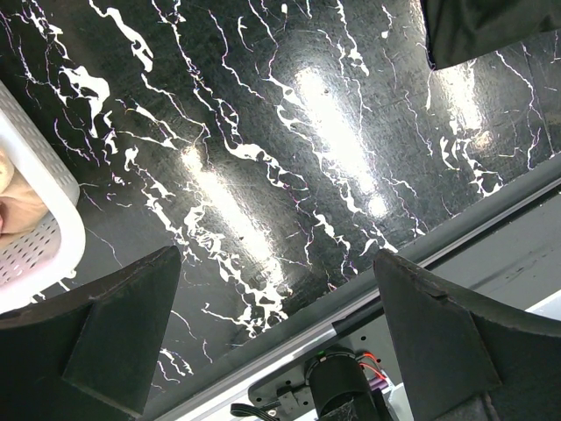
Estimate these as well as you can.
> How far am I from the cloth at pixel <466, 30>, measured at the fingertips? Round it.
0.28 m.
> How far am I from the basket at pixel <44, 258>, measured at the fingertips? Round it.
0.17 m.
